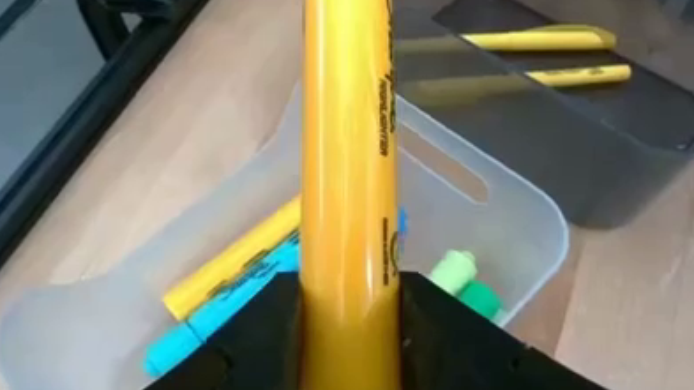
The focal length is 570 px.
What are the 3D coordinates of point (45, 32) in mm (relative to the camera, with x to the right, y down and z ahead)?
(-926, -499, 1658)

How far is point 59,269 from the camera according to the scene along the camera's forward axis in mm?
304

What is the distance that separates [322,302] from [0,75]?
1.810m

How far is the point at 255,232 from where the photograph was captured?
0.956ft

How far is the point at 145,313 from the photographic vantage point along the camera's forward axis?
0.935 feet

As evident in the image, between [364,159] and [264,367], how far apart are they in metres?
0.050

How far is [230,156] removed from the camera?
1.126 ft

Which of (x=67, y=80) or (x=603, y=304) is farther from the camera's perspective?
(x=67, y=80)

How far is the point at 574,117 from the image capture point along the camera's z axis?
0.848 ft

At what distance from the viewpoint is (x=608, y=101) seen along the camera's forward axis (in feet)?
1.166

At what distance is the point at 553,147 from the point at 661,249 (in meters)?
0.083

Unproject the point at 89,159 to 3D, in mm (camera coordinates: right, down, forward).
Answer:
(-163, -22, 344)

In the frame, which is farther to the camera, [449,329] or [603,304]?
[603,304]

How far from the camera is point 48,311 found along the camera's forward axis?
21.6cm

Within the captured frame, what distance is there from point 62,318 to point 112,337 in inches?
2.54

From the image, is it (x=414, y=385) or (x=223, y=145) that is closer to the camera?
(x=414, y=385)

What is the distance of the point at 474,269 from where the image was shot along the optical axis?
11.04 inches
